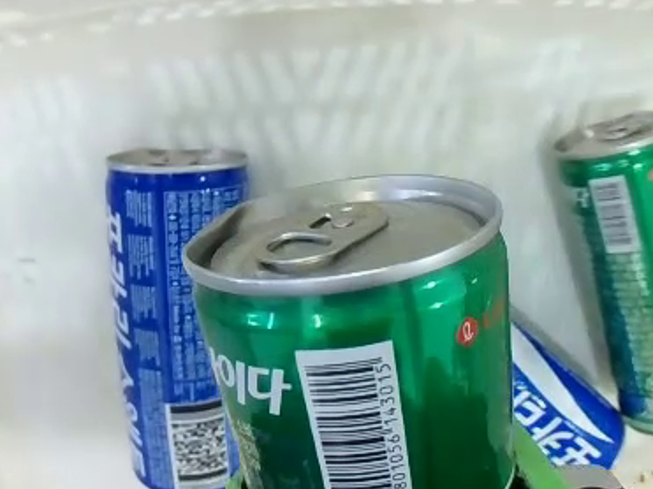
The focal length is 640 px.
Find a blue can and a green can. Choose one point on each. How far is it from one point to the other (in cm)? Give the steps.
Blue can: pixel (166, 194), depth ≈ 20.8 cm
Green can: pixel (354, 298), depth ≈ 9.2 cm
Difference in the image plane ≈ 7.1 cm
Depth difference = 20.8 - 9.2 = 11.6 cm
Straight-line distance = sqrt(difference in the image plane^2 + depth difference^2) = sqrt(7.1^2 + 11.6^2) = 13.6 cm
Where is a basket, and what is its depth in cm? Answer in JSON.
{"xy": [326, 13], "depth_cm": 23.2}
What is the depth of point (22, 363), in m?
0.271
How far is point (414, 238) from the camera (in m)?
0.101
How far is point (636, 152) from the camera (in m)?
0.212
